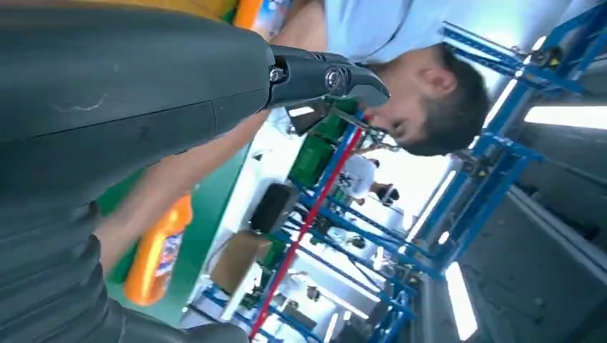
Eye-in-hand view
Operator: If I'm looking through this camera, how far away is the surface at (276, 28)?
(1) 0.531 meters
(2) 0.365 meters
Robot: 1
